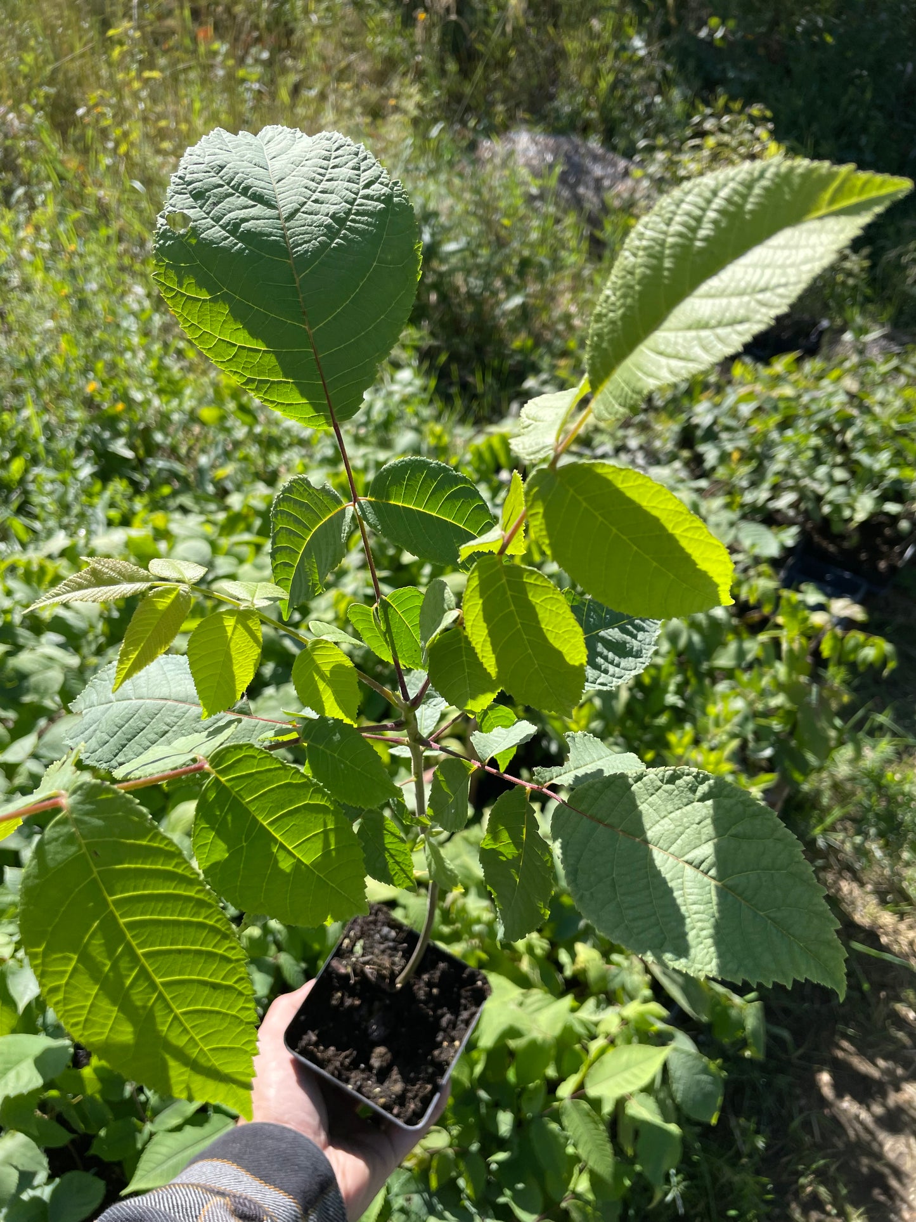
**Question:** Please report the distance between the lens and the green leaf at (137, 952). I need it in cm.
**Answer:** That's 47.8 centimetres.

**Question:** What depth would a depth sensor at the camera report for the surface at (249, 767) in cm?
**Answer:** The surface at (249, 767) sits about 54.4 centimetres away.

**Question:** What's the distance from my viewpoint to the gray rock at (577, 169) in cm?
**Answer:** Roughly 357.5 centimetres from the viewpoint.

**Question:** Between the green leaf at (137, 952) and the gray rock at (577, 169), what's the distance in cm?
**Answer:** It's about 364.9 centimetres.

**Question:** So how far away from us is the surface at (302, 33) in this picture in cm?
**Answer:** 419.2 centimetres or so.

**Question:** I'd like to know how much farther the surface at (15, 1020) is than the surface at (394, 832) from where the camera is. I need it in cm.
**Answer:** Estimated 23.9 centimetres.

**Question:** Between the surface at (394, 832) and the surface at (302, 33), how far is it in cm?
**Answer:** I'd say 447.9 centimetres.

